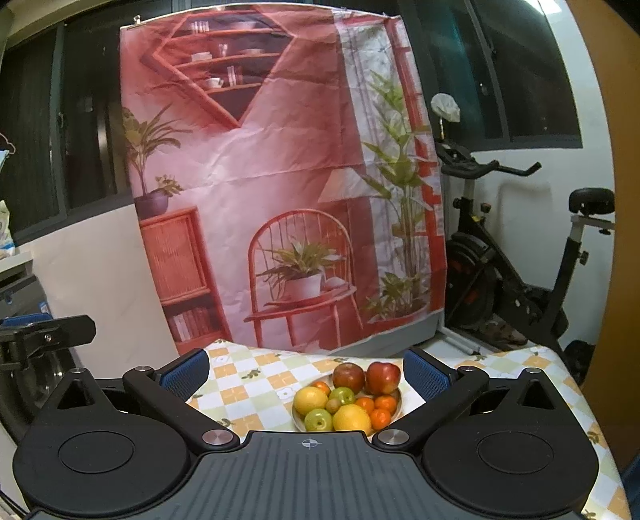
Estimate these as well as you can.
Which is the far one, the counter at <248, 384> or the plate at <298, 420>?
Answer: The counter.
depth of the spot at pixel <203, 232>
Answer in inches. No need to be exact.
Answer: 37 inches.
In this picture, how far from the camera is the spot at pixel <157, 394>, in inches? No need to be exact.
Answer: 3 inches.
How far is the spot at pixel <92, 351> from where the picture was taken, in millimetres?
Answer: 1146 millimetres.
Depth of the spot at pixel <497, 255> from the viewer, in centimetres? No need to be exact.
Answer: 113 centimetres.
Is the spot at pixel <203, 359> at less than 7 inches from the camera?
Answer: Yes.
